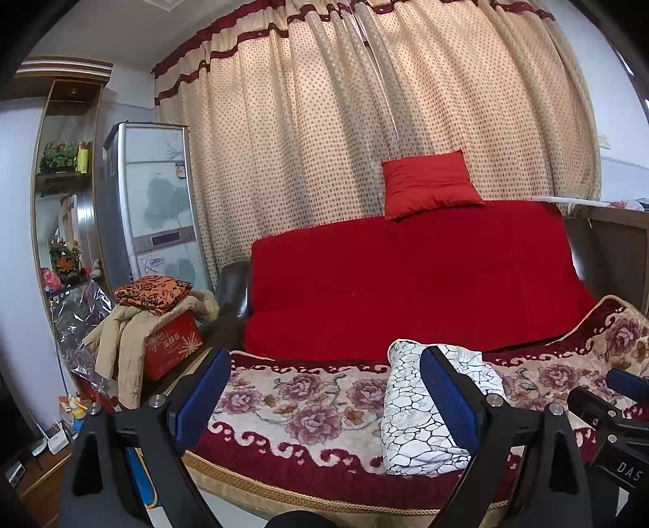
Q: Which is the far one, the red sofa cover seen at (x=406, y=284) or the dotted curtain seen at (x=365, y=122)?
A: The dotted curtain.
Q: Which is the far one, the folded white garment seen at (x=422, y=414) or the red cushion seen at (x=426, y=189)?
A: The red cushion.
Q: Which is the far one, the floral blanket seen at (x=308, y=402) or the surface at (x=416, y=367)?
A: The floral blanket seen at (x=308, y=402).
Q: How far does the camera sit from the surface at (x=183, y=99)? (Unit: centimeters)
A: 125.3 cm.
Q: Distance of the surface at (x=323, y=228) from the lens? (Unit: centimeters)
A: 108.3 cm.
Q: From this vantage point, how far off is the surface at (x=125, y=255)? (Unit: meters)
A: 0.994 m.
